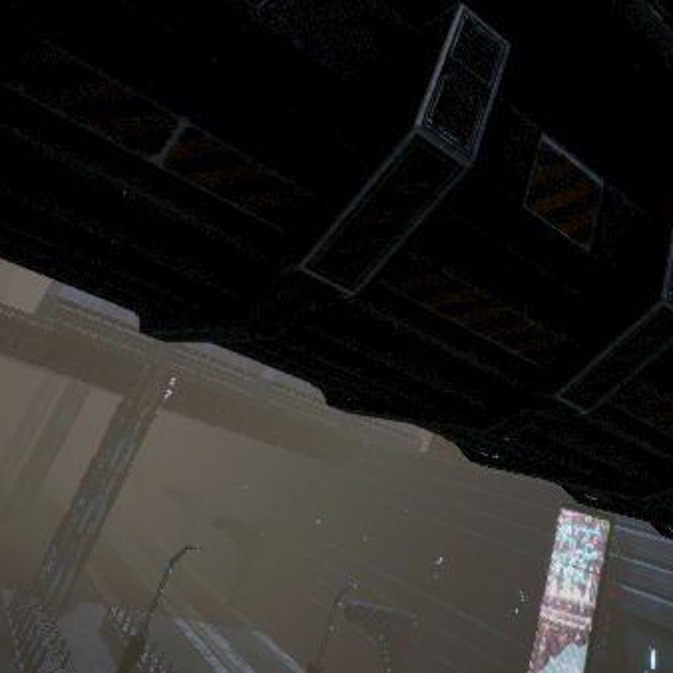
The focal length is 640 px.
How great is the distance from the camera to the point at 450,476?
110ft

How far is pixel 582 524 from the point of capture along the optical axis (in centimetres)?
2582

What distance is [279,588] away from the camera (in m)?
43.7

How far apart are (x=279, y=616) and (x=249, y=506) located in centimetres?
1021

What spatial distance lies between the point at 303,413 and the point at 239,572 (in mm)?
13839

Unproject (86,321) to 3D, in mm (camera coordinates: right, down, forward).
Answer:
(-12060, -1217, 34747)

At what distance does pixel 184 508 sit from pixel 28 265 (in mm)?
57275

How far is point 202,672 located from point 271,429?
11.7 meters

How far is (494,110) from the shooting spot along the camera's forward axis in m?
2.18

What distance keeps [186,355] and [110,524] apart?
3340cm

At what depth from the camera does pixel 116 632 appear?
109ft

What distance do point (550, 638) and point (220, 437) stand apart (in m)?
41.0

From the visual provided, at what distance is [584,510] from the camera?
24.6m

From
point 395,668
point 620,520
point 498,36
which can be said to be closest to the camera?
point 498,36

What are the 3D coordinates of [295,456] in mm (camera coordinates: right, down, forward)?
(-2328, 7966, 48647)

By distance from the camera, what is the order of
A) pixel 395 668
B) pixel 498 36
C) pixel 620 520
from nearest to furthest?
pixel 498 36 < pixel 620 520 < pixel 395 668

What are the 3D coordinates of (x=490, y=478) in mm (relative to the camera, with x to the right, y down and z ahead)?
(7588, 6476, 31092)

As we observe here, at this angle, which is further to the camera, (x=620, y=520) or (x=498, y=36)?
(x=620, y=520)

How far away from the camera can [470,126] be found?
77.5 inches

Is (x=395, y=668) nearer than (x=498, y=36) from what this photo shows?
No

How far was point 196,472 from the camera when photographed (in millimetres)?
64937

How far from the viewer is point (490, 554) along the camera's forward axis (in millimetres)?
29545
